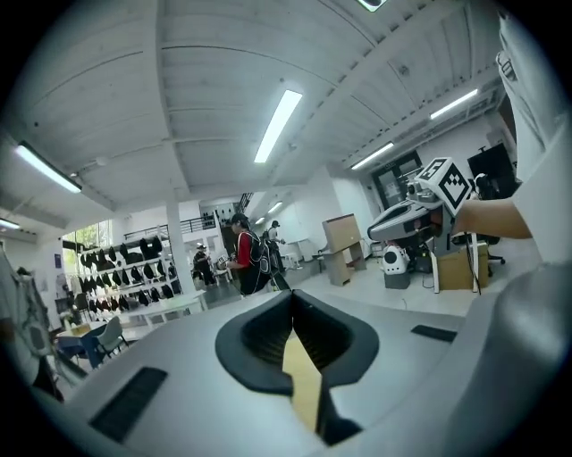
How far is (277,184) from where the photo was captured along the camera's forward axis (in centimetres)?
353.9

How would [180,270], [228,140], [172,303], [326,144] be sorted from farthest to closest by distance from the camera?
1. [326,144]
2. [180,270]
3. [228,140]
4. [172,303]

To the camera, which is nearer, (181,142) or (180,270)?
(181,142)

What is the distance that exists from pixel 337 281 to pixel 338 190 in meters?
2.26

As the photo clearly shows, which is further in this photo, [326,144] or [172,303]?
[326,144]

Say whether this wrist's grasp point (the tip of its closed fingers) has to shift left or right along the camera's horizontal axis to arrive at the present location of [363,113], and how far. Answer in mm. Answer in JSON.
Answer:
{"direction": "right", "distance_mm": 1317}

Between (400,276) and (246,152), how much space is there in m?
3.15

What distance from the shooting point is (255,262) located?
140.4cm

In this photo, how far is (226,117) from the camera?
135.4cm

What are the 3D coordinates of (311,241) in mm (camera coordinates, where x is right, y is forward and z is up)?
(796, 4342, -489)

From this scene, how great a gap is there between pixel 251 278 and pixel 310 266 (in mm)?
2629

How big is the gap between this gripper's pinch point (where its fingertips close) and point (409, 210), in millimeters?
242

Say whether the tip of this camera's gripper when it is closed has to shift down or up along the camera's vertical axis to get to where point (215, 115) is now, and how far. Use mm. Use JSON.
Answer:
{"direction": "up", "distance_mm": 1426}

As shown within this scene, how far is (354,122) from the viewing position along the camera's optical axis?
197.5cm

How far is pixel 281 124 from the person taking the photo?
4.374 feet

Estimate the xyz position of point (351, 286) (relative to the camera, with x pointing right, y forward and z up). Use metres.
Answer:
(1.208, 2.268, -1.119)

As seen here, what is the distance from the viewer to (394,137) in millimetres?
2246

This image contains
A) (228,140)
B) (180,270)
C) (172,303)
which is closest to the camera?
(172,303)

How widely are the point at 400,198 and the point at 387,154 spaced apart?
156.6cm

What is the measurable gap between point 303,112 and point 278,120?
2.214 ft

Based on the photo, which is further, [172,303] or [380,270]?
[380,270]

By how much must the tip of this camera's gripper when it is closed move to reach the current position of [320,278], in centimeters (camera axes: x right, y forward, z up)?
(84.0, 314.9, -126.3)

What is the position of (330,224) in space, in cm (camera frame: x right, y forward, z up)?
(79.6, 242.5, 3.7)

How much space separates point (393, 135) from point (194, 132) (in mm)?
3821

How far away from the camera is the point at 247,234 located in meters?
1.48

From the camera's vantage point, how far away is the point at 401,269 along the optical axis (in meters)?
1.50

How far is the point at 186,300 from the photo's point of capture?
1413 millimetres
